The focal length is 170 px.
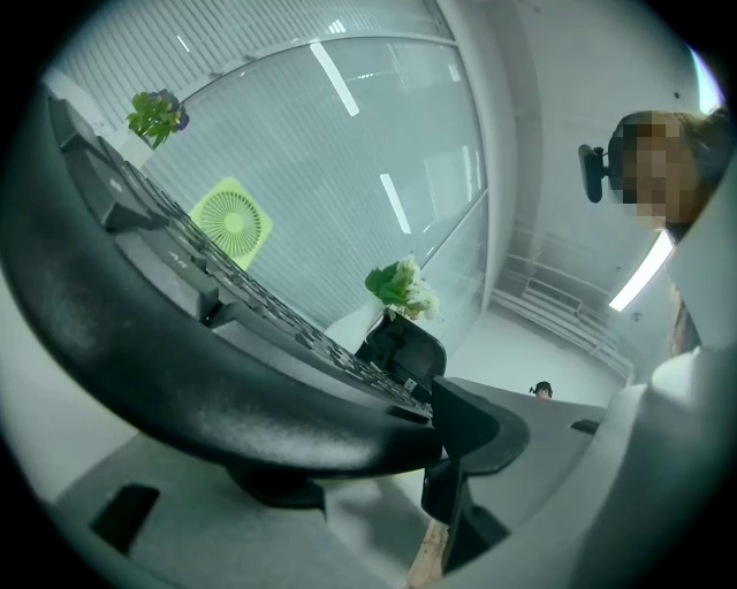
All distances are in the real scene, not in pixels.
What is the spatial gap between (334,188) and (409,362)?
0.597 m

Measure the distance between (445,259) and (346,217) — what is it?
0.792 metres

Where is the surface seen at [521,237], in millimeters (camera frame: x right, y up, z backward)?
(2218, 855, -2079)

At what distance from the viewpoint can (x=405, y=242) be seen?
81.2 centimetres

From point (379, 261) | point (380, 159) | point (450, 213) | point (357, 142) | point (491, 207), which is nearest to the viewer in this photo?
point (357, 142)

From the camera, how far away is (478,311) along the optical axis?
8.434 ft

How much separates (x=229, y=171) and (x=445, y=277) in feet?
4.237

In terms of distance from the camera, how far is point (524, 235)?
6.555 ft

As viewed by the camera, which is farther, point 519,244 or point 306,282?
point 519,244

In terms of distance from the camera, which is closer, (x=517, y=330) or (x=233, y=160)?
(x=233, y=160)

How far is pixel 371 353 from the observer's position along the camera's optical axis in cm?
57.5

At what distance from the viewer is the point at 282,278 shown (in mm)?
522

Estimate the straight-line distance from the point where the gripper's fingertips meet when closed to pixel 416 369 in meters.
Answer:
0.435

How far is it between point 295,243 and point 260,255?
0.110m

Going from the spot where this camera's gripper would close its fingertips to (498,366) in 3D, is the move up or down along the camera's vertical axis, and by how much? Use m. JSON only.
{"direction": "down", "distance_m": 1.081}

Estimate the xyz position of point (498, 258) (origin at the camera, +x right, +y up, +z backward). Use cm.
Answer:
(169.0, 49.1, -203.8)

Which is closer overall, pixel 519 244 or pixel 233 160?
pixel 233 160

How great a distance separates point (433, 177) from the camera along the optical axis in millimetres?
745

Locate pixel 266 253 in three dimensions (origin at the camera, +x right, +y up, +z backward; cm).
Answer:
(-30.9, 12.0, -45.7)

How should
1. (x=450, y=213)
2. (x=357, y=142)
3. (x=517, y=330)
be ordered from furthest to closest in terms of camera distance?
(x=517, y=330) → (x=450, y=213) → (x=357, y=142)

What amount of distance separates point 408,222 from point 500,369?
280.0 centimetres

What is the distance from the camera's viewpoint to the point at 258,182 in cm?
36.0

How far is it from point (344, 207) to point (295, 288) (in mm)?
322

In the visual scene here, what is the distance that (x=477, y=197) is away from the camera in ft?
3.625

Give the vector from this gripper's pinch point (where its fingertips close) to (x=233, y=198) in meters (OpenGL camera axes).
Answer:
(-0.237, 0.212, -0.110)

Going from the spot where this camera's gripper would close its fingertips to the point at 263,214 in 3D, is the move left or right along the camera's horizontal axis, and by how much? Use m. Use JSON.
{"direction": "left", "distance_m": 0.213}

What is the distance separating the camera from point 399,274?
439 mm
